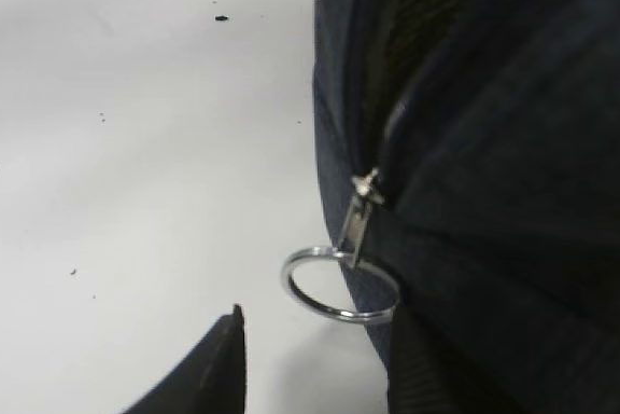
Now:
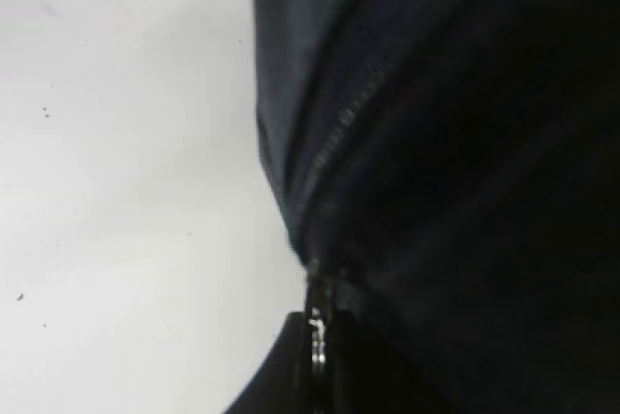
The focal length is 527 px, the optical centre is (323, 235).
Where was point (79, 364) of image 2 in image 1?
[120, 336]
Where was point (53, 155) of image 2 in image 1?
[105, 158]
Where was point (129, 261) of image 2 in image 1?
[168, 251]
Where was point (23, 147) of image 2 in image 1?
[79, 149]
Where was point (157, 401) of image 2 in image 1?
hidden
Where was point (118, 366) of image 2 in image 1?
[155, 340]
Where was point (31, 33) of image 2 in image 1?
[90, 52]
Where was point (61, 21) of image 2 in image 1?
[117, 43]
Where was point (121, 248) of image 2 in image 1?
[161, 240]
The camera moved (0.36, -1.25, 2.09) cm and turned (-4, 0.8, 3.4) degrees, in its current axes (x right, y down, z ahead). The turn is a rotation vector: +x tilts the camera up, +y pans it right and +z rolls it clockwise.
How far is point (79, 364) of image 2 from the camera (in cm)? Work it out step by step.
Match in image 1: (120, 336)
Lens distortion: small
Without the rotation = (120, 336) rotated by (4, -0.8, -3.4) degrees = (119, 311)
Parallax in y = 311 - 364 = -53 px
Pixels from centre = 311 - 235 = 76 px
Depth = (focal length * move down - pixels from centre * move ahead) / parallax = (527 * (-1.25) - 76 * 2.09) / (-53) = (-658.75 - 158.84) / (-53) = -817.59 / (-53) = 15.4 cm
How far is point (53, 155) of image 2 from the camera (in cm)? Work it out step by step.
Match in image 1: (105, 158)
Lens distortion: small
Without the rotation = (105, 158) rotated by (4, -0.8, -3.4) degrees = (88, 133)
Parallax in x = 88 - 53 = 35 px
Pixels from centre = 88 - 323 = -235 px
Depth = (focal length * move right - pixels from centre * move ahead) / parallax = (527 * 0.36 - (-235) * 2.09) / 35 = (189.72 - (-491.15)) / 35 = 680.87 / 35 = 19.5 cm
